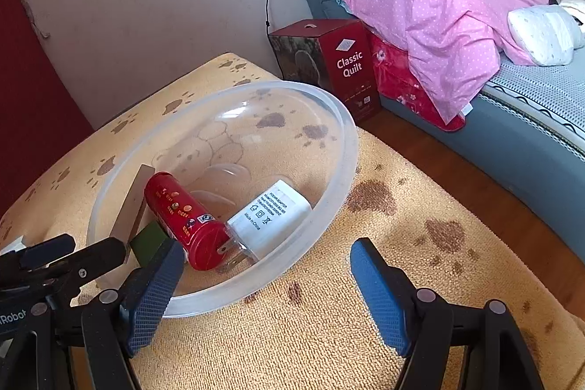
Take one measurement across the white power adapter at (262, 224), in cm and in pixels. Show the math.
Actual size ≈ 4.5 cm
Edges: (238, 245), (301, 194)
Apparent size = sqrt((301 - 238)^2 + (245 - 194)^2) = 81 px
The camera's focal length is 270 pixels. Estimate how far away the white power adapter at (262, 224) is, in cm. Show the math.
Depth = focal length * actual size / apparent size = 270 * 4.5 / 81 = 15.0 cm
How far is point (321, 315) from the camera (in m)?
0.119
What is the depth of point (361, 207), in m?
0.158
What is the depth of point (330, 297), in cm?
12.5
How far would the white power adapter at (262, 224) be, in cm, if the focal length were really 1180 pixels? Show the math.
Depth = focal length * actual size / apparent size = 1180 * 4.5 / 81 = 65.6 cm
